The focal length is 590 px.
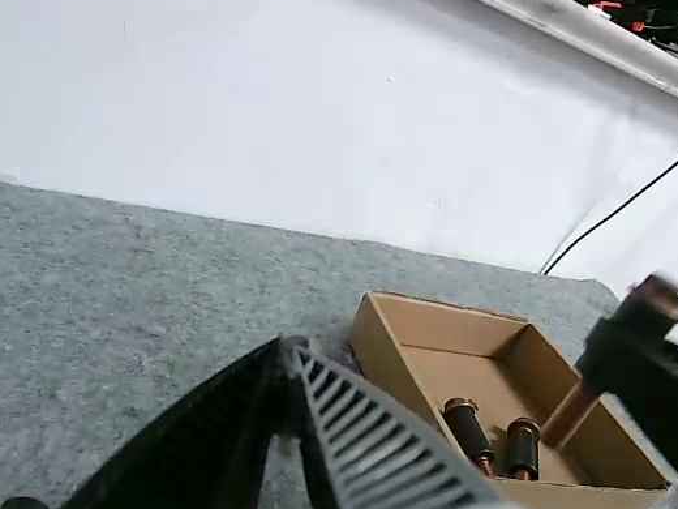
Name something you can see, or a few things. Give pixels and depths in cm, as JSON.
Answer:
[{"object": "plain white wall", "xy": [222, 103], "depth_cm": 45.7}]

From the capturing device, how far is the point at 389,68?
1.648 ft

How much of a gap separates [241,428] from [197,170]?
0.40 metres

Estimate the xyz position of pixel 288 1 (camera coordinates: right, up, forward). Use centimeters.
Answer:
(-3.7, 18.5, 43.7)

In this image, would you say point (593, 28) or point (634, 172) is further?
point (634, 172)

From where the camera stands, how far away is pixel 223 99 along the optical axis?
0.46 meters

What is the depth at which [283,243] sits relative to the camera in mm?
508

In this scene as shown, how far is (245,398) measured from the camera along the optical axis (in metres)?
0.11

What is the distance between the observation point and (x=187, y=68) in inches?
16.98

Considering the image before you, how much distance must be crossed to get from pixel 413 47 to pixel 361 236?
183 mm

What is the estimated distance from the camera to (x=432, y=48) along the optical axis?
51.0 cm

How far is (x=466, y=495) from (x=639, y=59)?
2.076 ft

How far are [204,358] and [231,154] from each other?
0.673 feet

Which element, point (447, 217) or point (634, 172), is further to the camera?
point (634, 172)

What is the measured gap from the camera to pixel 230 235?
0.48m

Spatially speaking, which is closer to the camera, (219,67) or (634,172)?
(219,67)

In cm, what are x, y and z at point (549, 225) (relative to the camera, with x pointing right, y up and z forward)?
(24.5, 3.4, 70.1)

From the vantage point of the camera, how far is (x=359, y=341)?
1.319 ft
